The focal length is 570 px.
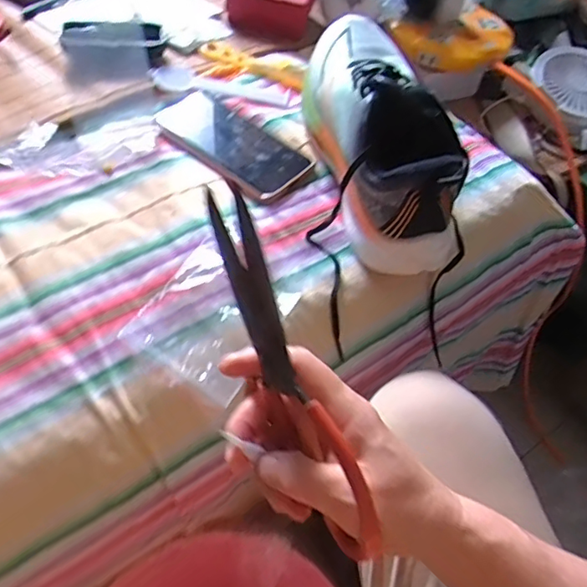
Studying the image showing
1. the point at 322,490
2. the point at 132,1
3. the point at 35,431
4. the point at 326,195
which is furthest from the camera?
the point at 132,1

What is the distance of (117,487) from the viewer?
42.4 centimetres

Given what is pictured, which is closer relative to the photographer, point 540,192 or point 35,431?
point 35,431

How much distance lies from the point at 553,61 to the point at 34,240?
0.701m

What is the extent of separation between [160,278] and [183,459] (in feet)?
0.487

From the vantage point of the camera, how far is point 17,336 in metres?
0.434

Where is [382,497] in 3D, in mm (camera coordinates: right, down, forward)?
(45, 103, 288)

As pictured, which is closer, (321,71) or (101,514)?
(101,514)

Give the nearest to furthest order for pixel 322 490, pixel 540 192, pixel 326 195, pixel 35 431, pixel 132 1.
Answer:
1. pixel 322 490
2. pixel 35 431
3. pixel 326 195
4. pixel 540 192
5. pixel 132 1

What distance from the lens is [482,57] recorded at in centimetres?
77.7

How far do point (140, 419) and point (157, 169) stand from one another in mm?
249

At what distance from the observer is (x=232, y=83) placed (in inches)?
25.81

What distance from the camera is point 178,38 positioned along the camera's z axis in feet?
2.346

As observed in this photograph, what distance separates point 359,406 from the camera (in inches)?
12.15

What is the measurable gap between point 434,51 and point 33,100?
48.1 centimetres

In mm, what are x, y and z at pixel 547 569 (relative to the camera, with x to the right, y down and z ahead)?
(134, 145, 300)

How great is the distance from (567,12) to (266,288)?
2.664 ft

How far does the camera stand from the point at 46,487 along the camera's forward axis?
0.403m

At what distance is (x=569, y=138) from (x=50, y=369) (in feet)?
2.255

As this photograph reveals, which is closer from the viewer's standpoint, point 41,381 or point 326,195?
point 41,381

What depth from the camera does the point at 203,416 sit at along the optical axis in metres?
0.445

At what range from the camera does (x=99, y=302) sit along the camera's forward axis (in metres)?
0.461

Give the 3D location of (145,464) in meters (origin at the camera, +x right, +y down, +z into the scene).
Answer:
(-0.111, 0.128, 0.432)
